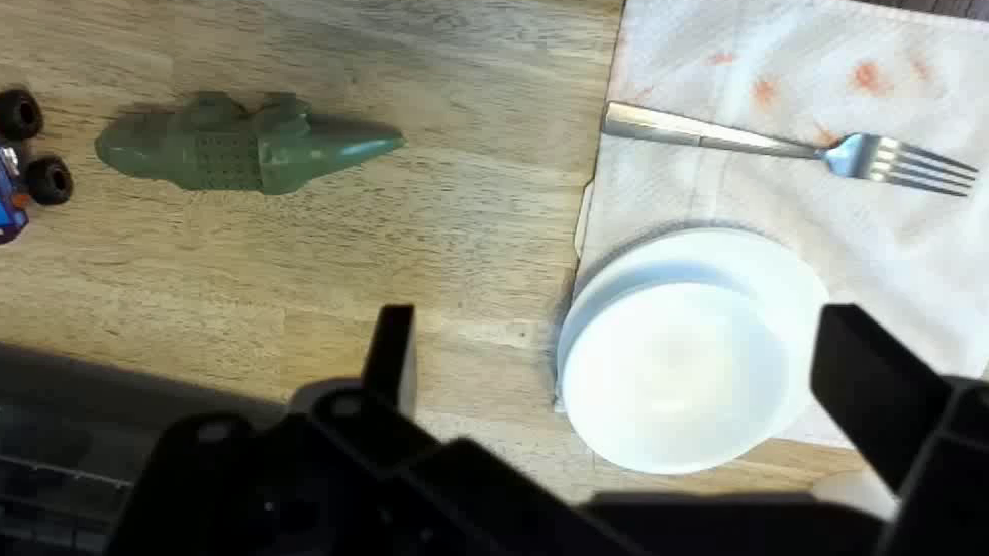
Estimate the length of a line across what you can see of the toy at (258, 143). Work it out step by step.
Actual span ≈ 16.1 cm
Endpoints: (96, 141), (400, 145)
Span in pixels = sqrt((400 - 96)^2 + (145 - 141)^2) = 304 px
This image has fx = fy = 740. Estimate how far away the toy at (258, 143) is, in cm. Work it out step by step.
Depth = focal length * actual span / span in pixels = 740 * 16.1 / 304 = 39.2 cm
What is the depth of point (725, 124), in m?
0.421
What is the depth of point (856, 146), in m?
0.424
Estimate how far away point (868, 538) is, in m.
0.089
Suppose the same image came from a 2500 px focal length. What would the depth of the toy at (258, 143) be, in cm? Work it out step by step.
Depth = focal length * actual span / span in pixels = 2500 * 16.1 / 304 = 132.4 cm
